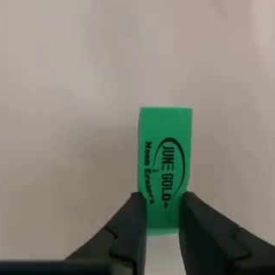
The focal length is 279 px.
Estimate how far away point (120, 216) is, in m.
0.081
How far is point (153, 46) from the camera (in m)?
0.129
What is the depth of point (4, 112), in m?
0.121
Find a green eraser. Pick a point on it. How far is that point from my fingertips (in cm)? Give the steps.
Where the fingertips would meet: at (161, 202), depth ≈ 10.9 cm
Green eraser: at (165, 154), depth ≈ 9.7 cm
Ahead = object depth - fingertip depth = 9.7 - 10.9 = -1.2 cm
Right of the fingertips ≈ 0.0 cm
Down from the fingertips ≈ -1.9 cm
Distance = √(ahead² + right² + down²) = √((-1.2)² + 0.0² + (-1.9)²) = 2.2 cm
